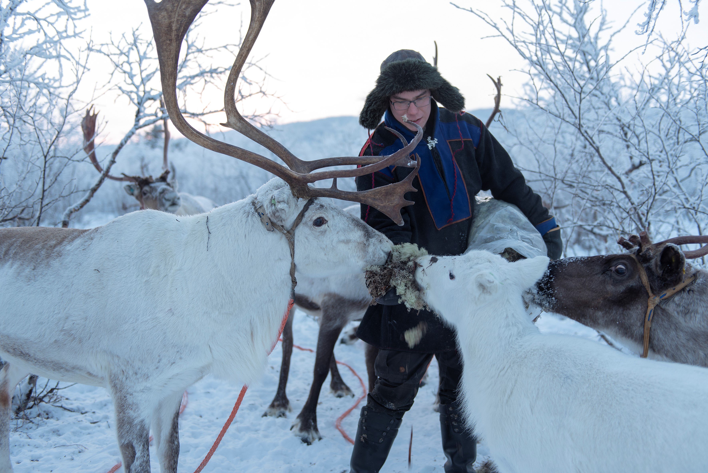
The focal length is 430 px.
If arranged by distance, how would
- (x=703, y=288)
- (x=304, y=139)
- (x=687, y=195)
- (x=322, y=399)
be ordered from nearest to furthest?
(x=703, y=288) < (x=687, y=195) < (x=322, y=399) < (x=304, y=139)

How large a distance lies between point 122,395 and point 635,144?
5.17 metres

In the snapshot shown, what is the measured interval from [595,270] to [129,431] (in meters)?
2.57

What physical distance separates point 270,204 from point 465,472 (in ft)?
7.11

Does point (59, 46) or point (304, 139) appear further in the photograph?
point (304, 139)

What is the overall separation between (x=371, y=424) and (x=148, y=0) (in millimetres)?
2702

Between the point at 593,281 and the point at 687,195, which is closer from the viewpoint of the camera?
the point at 593,281

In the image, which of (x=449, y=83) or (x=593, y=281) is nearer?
(x=593, y=281)

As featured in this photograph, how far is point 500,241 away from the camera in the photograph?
254 centimetres

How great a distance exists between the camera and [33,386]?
3670mm

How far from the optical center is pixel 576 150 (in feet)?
21.8

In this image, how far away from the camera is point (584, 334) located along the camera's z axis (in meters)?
5.93

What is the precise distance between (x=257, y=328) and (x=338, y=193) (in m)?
0.88

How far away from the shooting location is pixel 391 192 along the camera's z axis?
8.01 feet

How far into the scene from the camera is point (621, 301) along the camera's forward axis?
225 cm

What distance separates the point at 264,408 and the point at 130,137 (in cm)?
321

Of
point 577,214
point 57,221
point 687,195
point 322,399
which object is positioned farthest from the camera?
point 57,221

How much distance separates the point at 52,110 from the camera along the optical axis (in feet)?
15.1

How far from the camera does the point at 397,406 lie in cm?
262

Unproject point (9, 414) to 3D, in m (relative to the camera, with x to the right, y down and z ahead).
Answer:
(-2.25, 1.17, 2.79)

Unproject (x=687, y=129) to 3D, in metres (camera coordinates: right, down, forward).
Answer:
(3.26, -1.05, 4.16)

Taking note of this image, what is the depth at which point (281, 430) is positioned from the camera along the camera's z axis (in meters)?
3.92

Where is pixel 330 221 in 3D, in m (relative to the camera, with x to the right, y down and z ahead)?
(-0.13, -0.09, 2.43)
